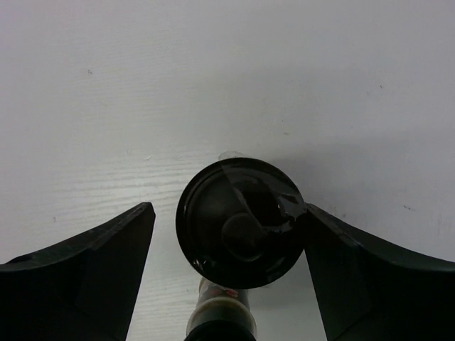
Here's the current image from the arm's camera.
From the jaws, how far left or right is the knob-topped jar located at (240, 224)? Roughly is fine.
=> Right 7mm.
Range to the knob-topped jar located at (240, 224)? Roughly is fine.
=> 120mm.
